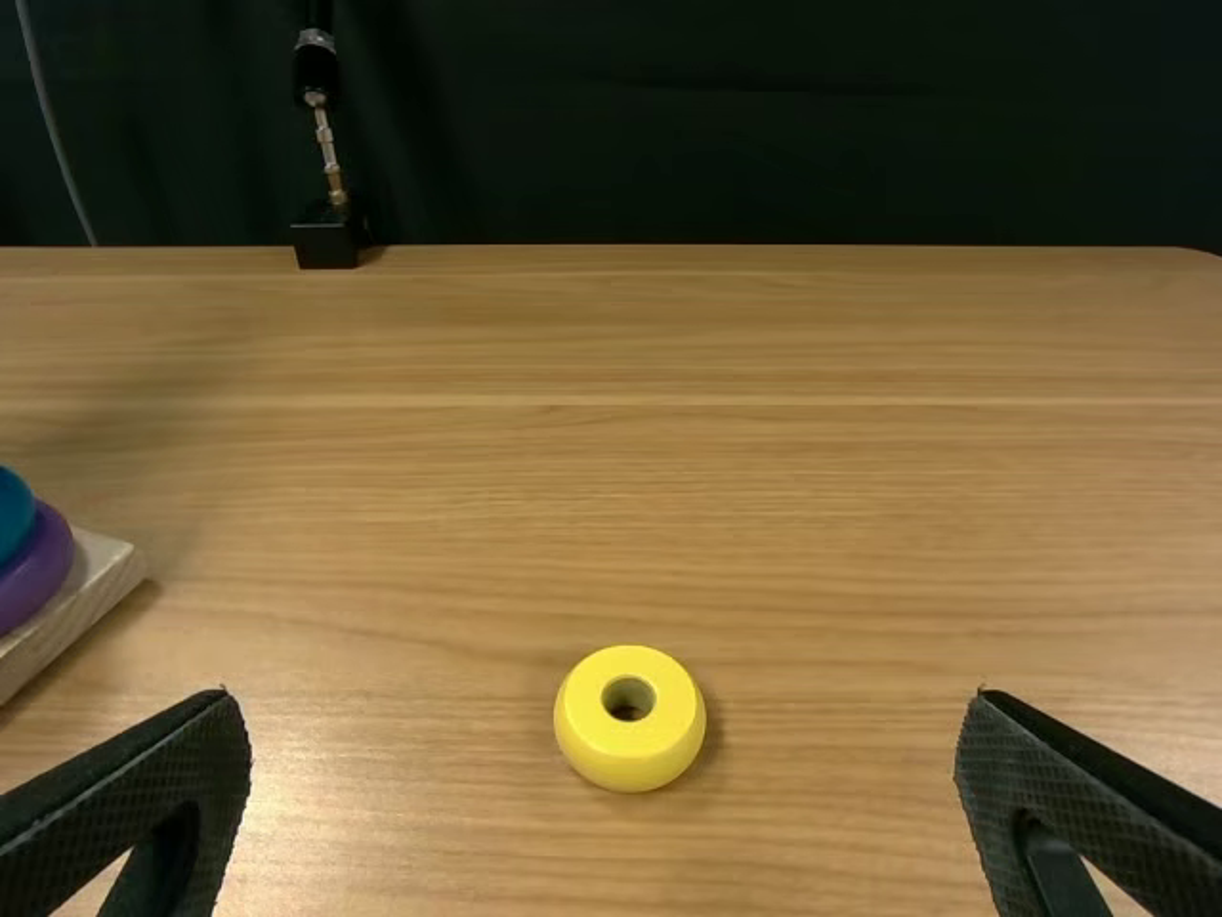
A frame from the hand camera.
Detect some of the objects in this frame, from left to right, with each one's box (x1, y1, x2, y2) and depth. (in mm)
1. purple ring: [0, 502, 74, 634]; 267 mm
2. yellow ring: [554, 646, 706, 793]; 247 mm

